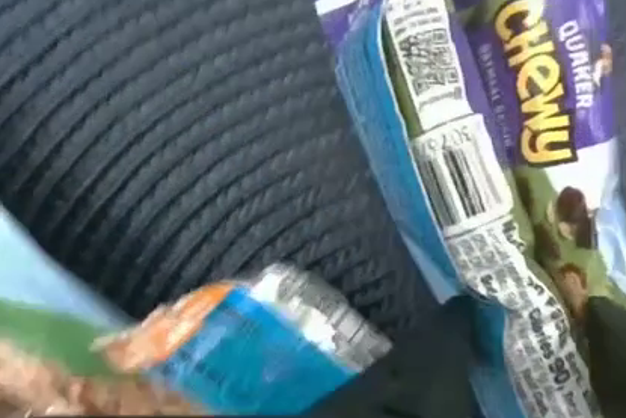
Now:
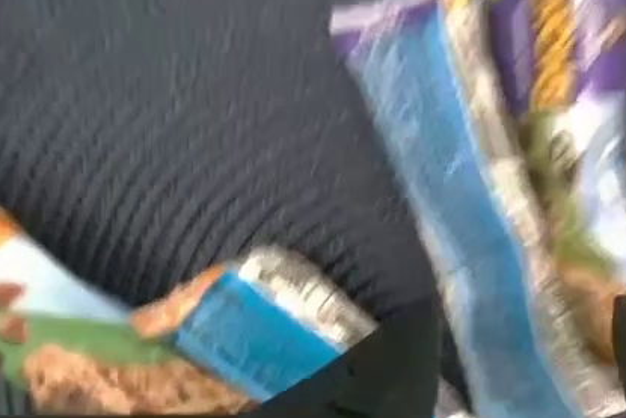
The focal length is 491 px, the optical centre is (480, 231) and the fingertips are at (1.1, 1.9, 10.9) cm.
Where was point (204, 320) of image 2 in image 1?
[210, 349]
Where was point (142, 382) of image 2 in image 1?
[110, 405]
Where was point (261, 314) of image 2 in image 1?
[279, 343]
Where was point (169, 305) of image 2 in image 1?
[153, 331]
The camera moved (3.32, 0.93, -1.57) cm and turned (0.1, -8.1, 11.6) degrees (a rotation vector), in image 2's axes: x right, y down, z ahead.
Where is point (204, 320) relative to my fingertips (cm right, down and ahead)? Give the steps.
Same point in image 1: (210, 349)
Lens distortion: small
Without the rotation = (210, 349) rotated by (-0.1, 8.1, -11.6) degrees = (321, 385)
Shift in x = 321 - 204 = 117 px
Pixels from centre = 321 - 480 = -159 px
Depth = (focal length · move right - pixels from centre · move ahead) / shift = (491 · 3.32 - (-159) · (-1.57)) / 117 = (1630.12 - 249.63) / 117 = 1380.49 / 117 = 11.8 cm
Right of the camera = (x - centre x) · depth / focal length = (204 - 480) · 11.8 / 491 = -6.6 cm
Down from the camera = (y - centre y) · depth / focal length = (320 - 231) · 11.8 / 491 = 2.1 cm
From the fingertips = (right, down, depth) - fingertips = (-6.6, 2.1, 11.8) - (1.1, 1.9, 10.9) = (-7.7, 0.2, 0.9) cm
Would closing now pinch that exact spot? no
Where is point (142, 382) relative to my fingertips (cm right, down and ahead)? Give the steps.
Same point in image 1: (110, 405)
Lens distortion: small
Without the rotation = (110, 405) rotated by (-0.1, 8.1, -11.6) degrees = (246, 450)
Shift in x = 246 - 142 = 104 px
Pixels from centre = 246 - 480 = -234 px
Depth = (focal length · move right - pixels from centre · move ahead) / shift = (491 · 3.32 - (-234) · (-1.57)) / 104 = (1630.12 - 367.38) / 104 = 1262.74 / 104 = 12.1 cm
Right of the camera = (x - centre x) · depth / focal length = (142 - 480) · 12.1 / 491 = -8.3 cm
Down from the camera = (y - centre y) · depth / focal length = (382 - 231) · 12.1 / 491 = 3.7 cm
From the fingertips = (right, down, depth) - fingertips = (-8.3, 3.7, 12.1) - (1.1, 1.9, 10.9) = (-9.4, 1.8, 1.2) cm
Would closing now pinch that exact spot? no
